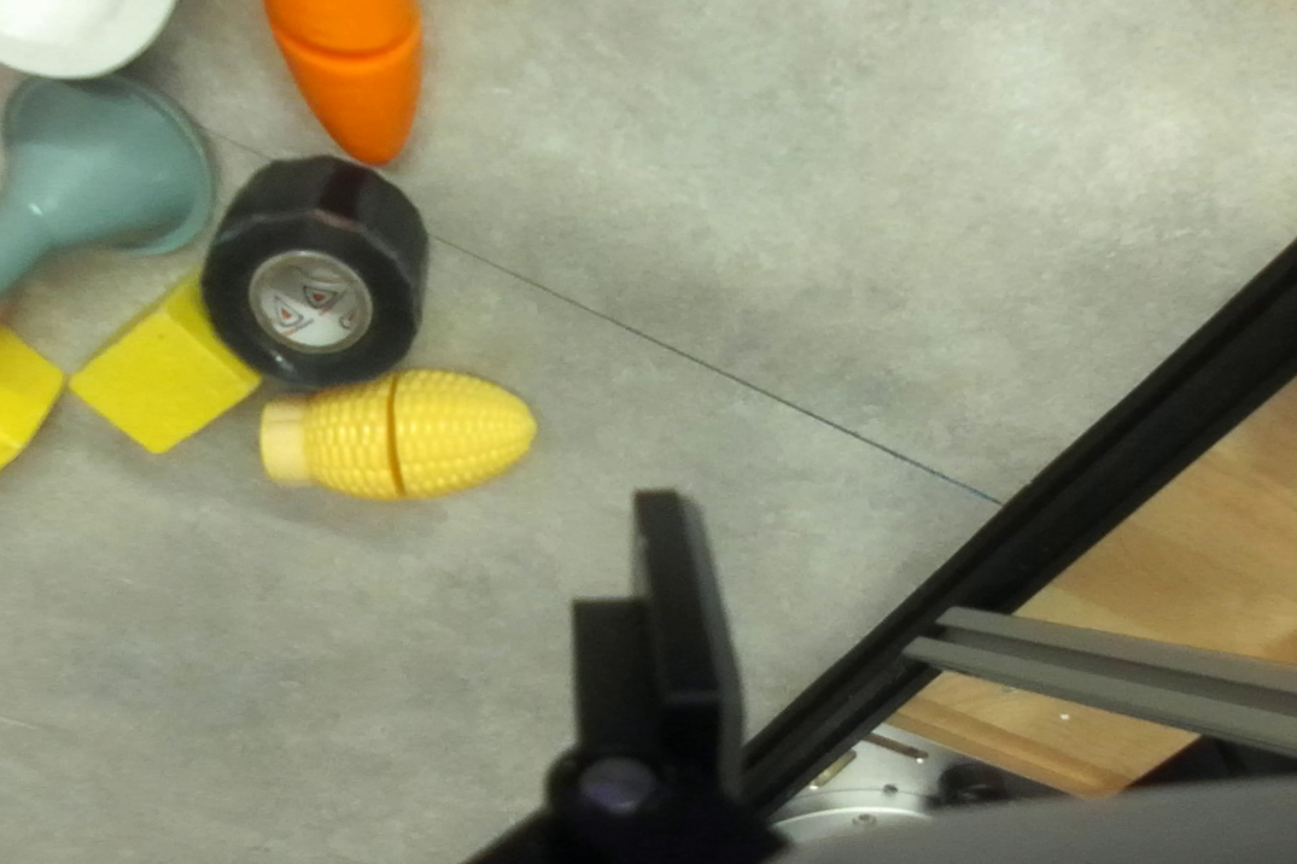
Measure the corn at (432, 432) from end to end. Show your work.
Physical span ≈ 8.0 cm
Edges: (258, 441), (537, 428)
Span in pixels = √((537 - 258)² + (441 - 428)²) = 279 px
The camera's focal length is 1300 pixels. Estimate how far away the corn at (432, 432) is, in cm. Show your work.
Depth = focal length · physical span / span in pixels = 1300 · 8.0 / 279 = 37.3 cm
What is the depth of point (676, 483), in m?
0.415
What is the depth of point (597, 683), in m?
0.125
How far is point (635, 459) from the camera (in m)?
0.408
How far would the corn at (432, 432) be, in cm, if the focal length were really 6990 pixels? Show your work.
Depth = focal length · physical span / span in pixels = 6990 · 8.0 / 279 = 200.4 cm
